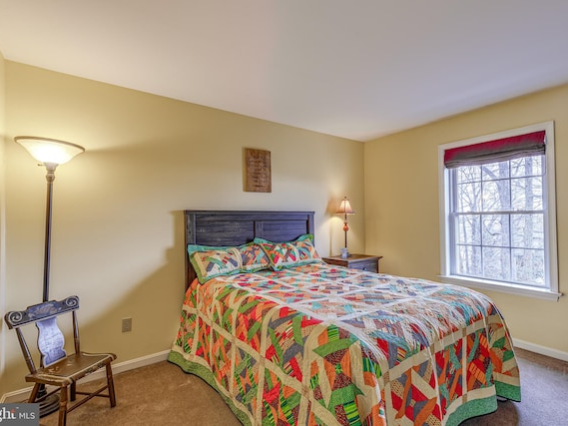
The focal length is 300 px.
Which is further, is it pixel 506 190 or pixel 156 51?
pixel 506 190

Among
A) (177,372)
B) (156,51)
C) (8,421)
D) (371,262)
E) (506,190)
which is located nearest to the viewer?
(8,421)

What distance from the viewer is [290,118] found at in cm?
343

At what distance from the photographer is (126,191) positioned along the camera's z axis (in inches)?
103

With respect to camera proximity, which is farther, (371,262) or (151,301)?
(371,262)

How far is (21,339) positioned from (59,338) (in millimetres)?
233

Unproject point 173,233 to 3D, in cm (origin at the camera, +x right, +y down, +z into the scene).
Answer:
(-105, 20, 283)

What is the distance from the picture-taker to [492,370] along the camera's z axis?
75.7 inches

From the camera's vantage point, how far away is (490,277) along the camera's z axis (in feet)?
10.4

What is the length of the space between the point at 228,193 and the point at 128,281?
4.13 ft

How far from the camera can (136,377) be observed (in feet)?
7.97

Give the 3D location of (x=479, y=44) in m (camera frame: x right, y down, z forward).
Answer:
(1.33, -1.15, 1.98)

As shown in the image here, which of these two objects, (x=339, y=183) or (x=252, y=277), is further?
(x=339, y=183)

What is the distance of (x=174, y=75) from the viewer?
2418 millimetres

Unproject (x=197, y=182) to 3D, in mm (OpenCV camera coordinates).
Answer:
(-871, -311, 2982)

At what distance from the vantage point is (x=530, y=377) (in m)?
2.29

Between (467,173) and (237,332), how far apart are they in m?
3.08

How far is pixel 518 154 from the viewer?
2.83m

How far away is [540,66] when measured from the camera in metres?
2.26

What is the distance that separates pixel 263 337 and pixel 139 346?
1.54m

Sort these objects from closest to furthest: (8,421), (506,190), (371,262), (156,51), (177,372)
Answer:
(8,421), (156,51), (177,372), (506,190), (371,262)

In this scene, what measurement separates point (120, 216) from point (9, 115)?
1018mm

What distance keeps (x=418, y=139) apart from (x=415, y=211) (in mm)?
918
